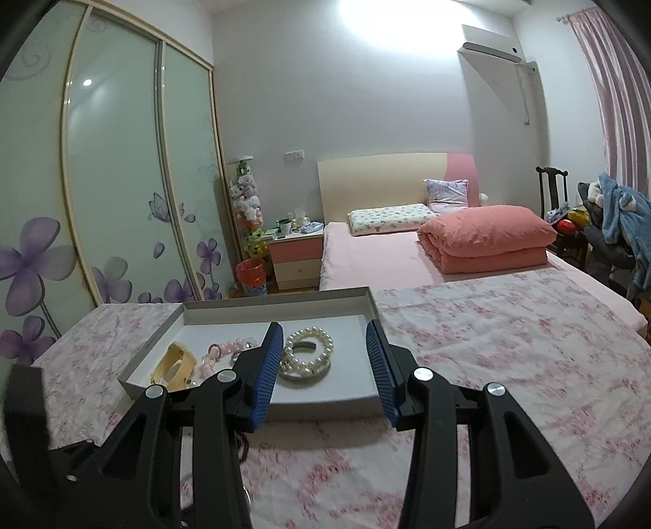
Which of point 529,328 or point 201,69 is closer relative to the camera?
point 529,328

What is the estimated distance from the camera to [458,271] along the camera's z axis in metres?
1.066

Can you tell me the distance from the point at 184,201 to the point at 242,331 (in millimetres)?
1557

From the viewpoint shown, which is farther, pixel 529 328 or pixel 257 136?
pixel 257 136

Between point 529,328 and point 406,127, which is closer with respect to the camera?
point 529,328

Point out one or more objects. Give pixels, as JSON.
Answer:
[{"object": "pearl bracelet", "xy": [306, 354]}]

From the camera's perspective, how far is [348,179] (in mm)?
2069

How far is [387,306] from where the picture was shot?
37.6 centimetres

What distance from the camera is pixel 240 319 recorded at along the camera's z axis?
0.384m

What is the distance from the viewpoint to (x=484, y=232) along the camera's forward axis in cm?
98.2

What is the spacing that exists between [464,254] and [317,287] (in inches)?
51.75

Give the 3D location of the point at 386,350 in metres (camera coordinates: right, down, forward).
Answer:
(0.023, 0.033, 0.091)

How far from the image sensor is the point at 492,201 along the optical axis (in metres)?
2.081

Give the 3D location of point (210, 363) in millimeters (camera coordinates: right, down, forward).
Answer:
(-147, 128, 281)

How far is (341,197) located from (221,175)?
45.13 inches

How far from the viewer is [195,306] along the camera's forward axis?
0.394 m

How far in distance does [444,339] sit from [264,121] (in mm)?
2308

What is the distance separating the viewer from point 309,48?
1698 mm
